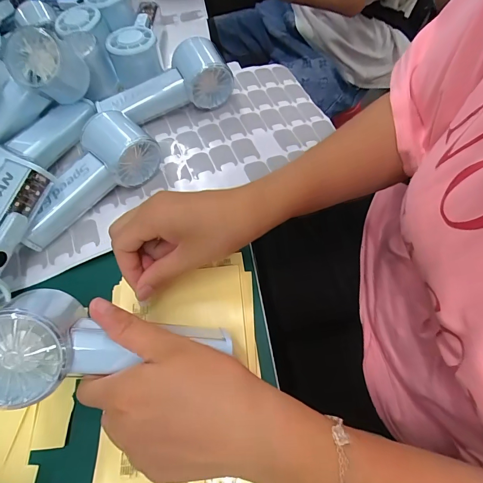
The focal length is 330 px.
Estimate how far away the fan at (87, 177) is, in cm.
33.0
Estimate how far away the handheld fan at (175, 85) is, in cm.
38.4
